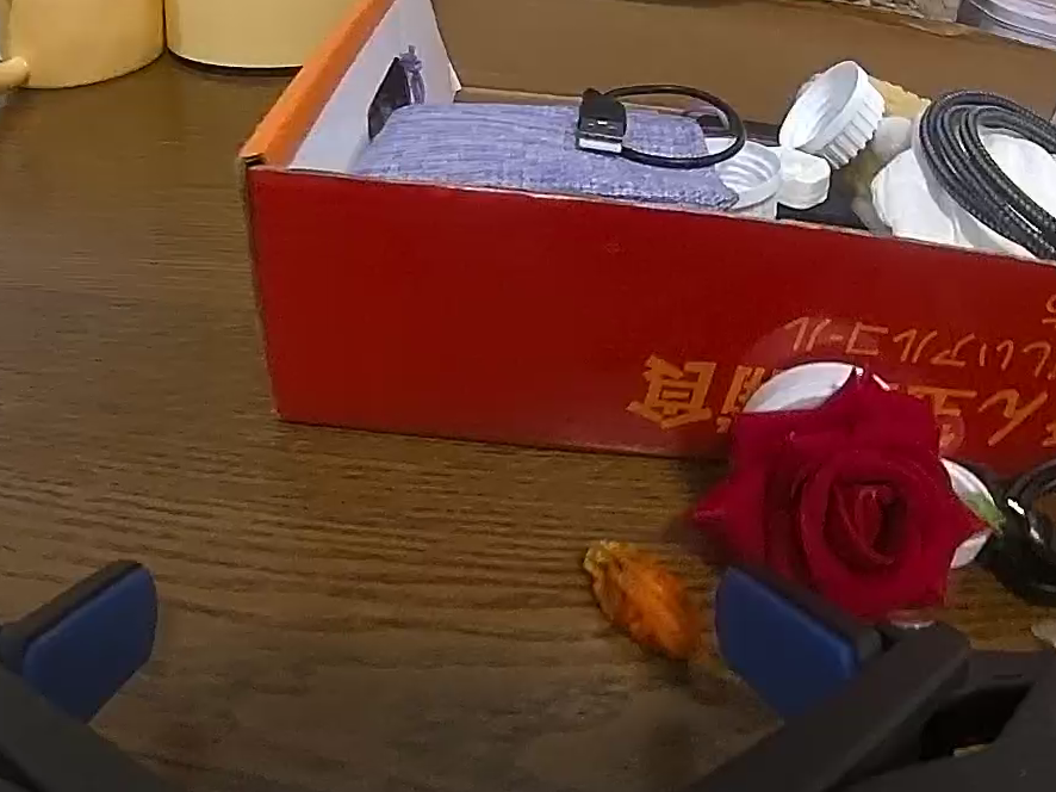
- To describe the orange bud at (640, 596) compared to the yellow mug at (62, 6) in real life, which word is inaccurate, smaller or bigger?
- bigger
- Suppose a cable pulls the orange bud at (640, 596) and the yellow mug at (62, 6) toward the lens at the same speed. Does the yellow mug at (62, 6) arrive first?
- no
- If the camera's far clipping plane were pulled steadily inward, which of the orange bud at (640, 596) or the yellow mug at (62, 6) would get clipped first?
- the yellow mug
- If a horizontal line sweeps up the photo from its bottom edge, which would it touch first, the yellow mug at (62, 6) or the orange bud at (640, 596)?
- the orange bud
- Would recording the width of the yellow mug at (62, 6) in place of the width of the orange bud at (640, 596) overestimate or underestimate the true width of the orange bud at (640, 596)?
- overestimate
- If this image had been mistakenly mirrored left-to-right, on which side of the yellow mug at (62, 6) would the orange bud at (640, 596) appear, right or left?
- left
